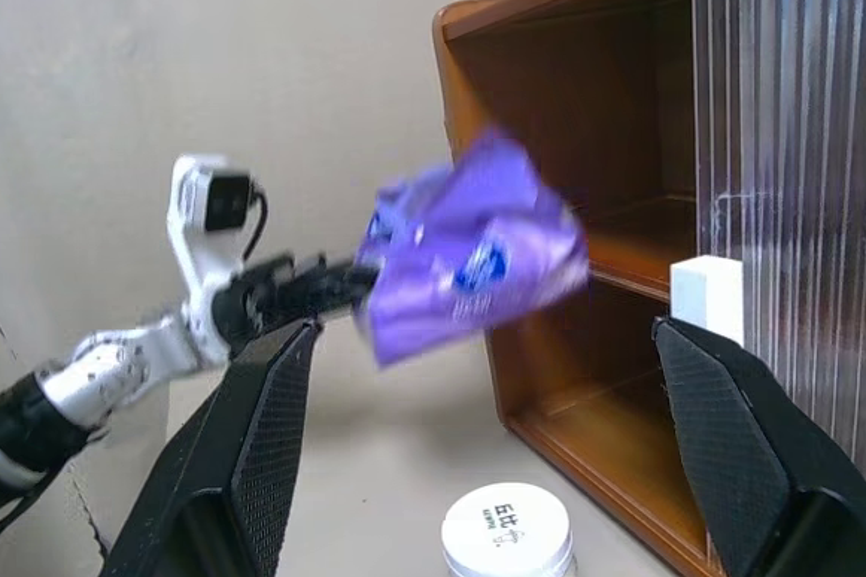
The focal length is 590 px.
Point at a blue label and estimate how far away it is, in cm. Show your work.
Pixel: (486, 267)
Edge pixels: (466, 291), (501, 250)
Size in the image = sqrt((501 - 466)^2 + (291 - 250)^2) = 54 px
Real size: about 2.5 cm
Depth = focal length * real size / size in the image = 590 * 2.5 / 54 = 27.3 cm
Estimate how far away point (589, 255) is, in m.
0.300
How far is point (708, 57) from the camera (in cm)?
19.6
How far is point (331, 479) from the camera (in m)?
0.428
